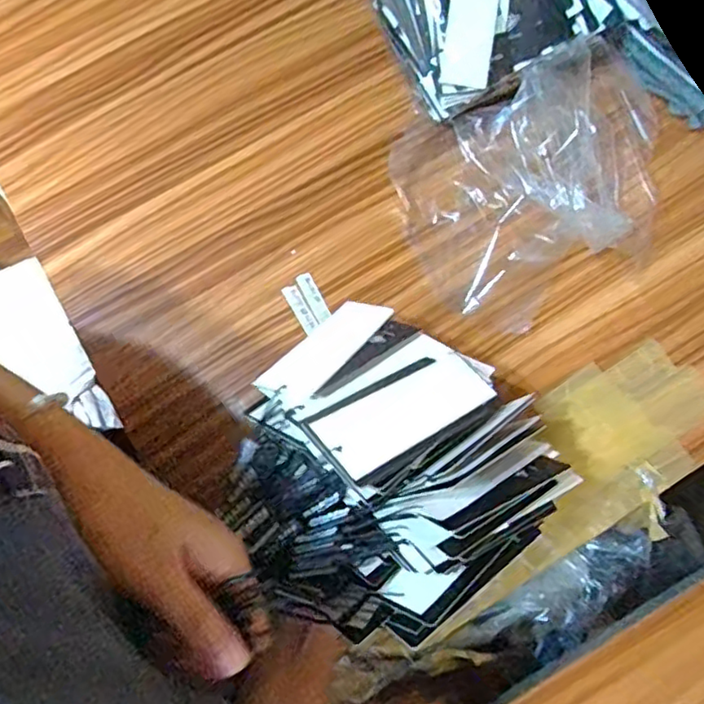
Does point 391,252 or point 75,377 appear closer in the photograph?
point 391,252

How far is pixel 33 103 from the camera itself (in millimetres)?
570

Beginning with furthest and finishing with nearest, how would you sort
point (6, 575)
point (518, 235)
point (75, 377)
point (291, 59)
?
1. point (75, 377)
2. point (291, 59)
3. point (518, 235)
4. point (6, 575)

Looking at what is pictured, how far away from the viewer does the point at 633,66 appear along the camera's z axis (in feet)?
1.742

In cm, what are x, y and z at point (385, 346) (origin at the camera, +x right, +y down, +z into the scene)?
(2.2, -0.3, 40.6)

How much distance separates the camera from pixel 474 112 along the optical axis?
0.524m

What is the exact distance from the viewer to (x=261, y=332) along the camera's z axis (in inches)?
20.12

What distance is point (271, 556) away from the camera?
13.02 inches

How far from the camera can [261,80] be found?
56.7 cm

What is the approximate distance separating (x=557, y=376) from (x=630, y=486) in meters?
0.098

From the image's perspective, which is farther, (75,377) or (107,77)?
(75,377)

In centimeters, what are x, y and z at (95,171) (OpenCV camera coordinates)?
(-22.7, -16.0, 54.9)

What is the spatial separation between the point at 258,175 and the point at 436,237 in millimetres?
165

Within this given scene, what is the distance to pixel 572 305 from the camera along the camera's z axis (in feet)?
1.665

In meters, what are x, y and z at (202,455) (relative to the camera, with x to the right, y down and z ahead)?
(-0.119, 0.083, 0.495)

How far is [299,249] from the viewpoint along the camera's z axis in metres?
0.527

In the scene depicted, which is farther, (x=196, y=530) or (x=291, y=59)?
(x=291, y=59)

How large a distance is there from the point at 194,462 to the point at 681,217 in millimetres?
451

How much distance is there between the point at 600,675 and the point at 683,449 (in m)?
0.178

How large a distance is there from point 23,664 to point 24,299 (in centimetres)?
70.5

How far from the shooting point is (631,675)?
0.445 metres

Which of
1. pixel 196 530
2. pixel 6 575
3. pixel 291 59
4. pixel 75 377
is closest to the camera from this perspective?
pixel 6 575

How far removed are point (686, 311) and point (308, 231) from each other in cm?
31.8
